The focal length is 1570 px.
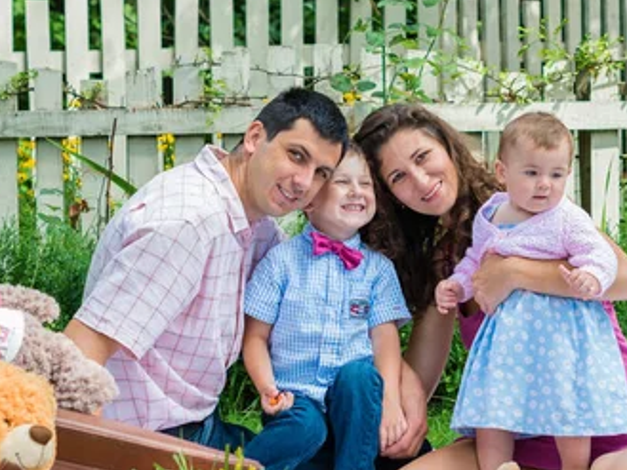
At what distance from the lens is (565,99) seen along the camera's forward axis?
7.19m

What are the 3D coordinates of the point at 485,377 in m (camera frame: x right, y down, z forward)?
(0.47, 0.39, 4.34)

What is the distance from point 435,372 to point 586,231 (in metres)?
0.71

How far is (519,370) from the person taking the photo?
4.29 meters

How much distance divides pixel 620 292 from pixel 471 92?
2.90 meters

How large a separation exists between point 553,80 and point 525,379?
3.16 metres

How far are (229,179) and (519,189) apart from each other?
792 millimetres

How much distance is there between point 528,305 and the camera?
4.32 m

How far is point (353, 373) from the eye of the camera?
4.34 meters

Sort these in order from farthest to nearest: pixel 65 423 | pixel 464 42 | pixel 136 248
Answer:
pixel 464 42 > pixel 136 248 > pixel 65 423

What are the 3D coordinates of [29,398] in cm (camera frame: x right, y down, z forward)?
(-57, 33, 314)

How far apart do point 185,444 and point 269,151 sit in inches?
38.9

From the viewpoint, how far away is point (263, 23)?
24.4ft

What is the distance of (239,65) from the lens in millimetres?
6784

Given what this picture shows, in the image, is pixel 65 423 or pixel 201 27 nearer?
pixel 65 423

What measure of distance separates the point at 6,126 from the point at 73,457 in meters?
3.57

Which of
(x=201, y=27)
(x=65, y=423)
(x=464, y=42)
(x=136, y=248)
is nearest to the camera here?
(x=65, y=423)

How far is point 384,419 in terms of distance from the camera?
4.42 m

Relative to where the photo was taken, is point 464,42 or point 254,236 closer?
point 254,236

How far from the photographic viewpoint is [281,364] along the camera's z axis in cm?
443

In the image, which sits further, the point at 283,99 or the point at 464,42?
the point at 464,42

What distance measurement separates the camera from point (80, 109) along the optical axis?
265 inches

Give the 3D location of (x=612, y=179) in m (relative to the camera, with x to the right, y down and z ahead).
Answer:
(1.36, -0.25, 7.19)
